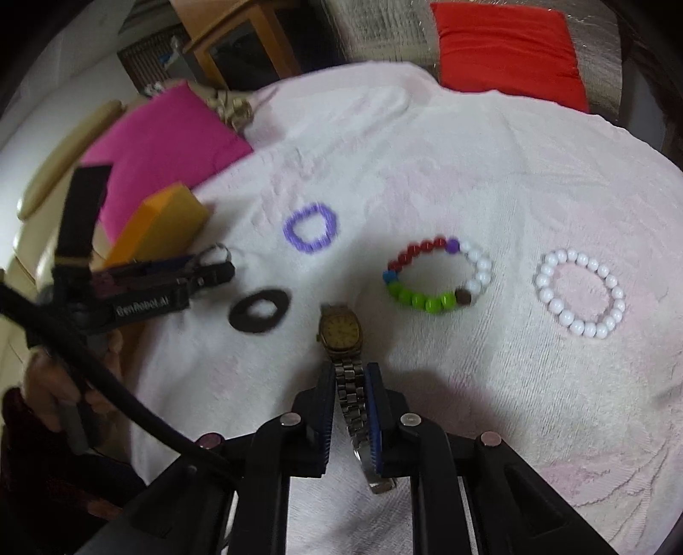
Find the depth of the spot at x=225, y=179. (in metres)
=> around 0.396 m
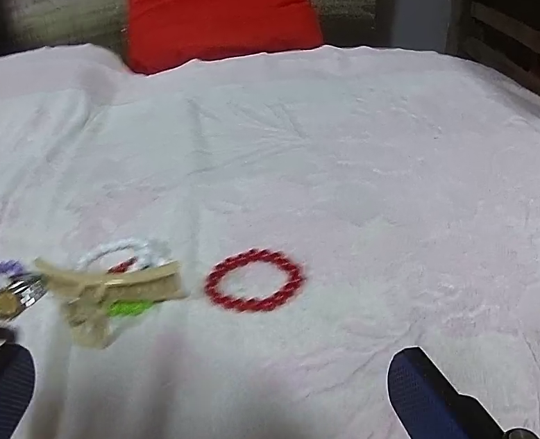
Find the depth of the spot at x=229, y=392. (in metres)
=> around 0.251 m
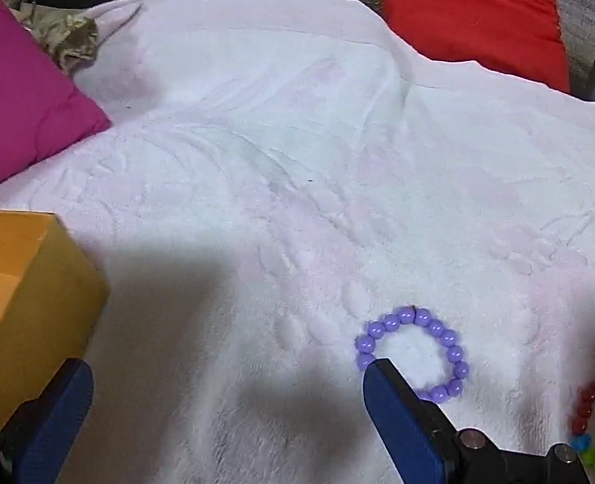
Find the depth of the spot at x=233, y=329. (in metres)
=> around 0.174 m
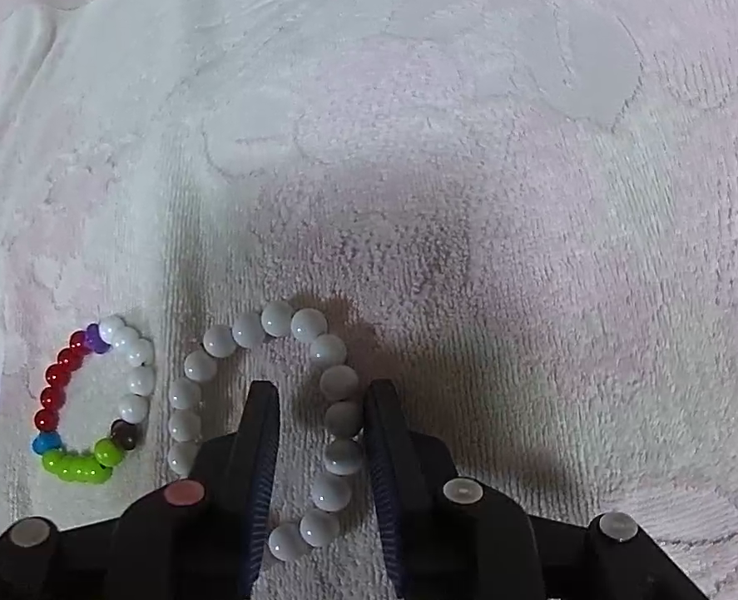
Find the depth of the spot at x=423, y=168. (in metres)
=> around 0.142 m
